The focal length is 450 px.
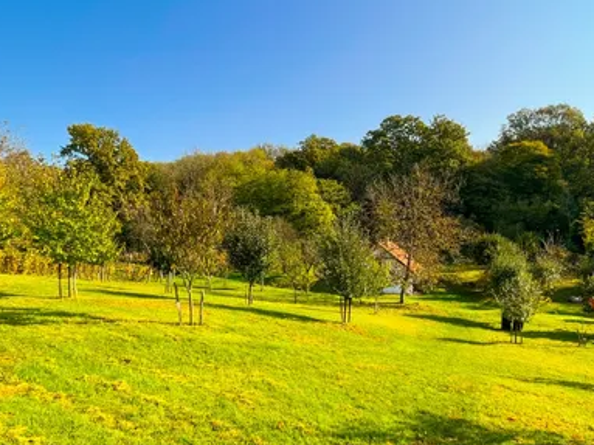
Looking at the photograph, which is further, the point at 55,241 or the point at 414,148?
the point at 414,148

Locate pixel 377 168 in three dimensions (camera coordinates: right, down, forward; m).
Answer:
(12.47, -8.10, 67.08)

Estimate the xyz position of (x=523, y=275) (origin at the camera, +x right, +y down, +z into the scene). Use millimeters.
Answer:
(13053, 3031, 24171)

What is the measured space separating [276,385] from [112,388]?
3618mm

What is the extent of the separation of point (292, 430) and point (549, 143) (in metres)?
74.2

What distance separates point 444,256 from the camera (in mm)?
47214

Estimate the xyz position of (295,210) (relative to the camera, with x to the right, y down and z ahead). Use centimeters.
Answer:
(10, -138, 5390)

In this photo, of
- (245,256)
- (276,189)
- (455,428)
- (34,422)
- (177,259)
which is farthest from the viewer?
(276,189)

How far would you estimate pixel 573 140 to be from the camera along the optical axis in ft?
205

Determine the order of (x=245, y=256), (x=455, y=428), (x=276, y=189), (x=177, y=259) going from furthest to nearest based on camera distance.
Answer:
(x=276, y=189) → (x=245, y=256) → (x=177, y=259) → (x=455, y=428)

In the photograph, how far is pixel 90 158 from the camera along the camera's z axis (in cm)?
6075

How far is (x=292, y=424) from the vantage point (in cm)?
880

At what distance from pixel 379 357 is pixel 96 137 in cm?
5613

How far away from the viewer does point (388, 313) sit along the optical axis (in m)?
28.7

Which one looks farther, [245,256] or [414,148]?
[414,148]

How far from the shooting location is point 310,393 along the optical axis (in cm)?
1067

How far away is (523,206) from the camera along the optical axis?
187 ft

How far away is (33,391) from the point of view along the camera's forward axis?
29.6ft

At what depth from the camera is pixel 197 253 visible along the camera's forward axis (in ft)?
54.5

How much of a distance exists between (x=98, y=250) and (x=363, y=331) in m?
12.0

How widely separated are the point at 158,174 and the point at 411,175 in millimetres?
37451

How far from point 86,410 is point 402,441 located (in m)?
5.98

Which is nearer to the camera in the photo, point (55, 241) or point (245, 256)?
point (55, 241)
